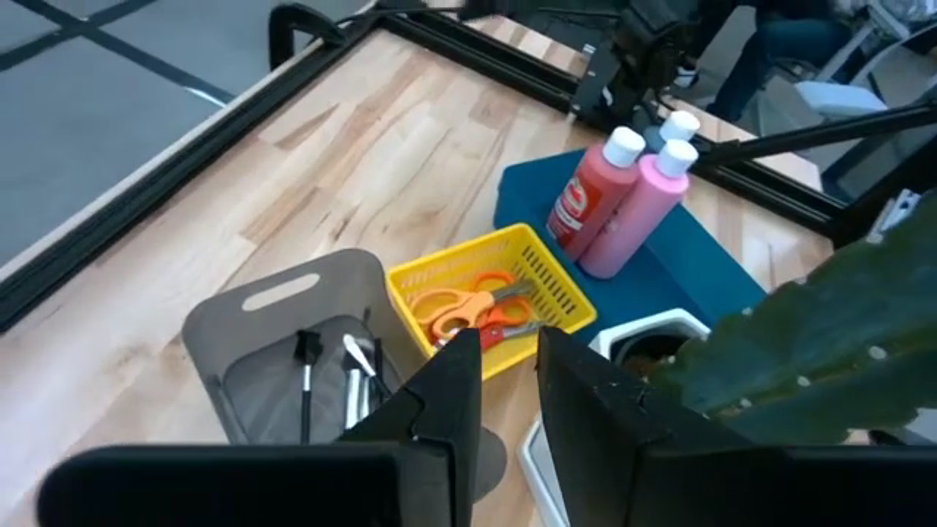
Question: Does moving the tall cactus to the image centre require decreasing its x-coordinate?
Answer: yes

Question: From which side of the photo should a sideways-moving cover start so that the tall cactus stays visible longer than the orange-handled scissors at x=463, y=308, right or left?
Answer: left

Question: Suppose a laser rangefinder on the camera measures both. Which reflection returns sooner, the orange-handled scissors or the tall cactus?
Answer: the tall cactus

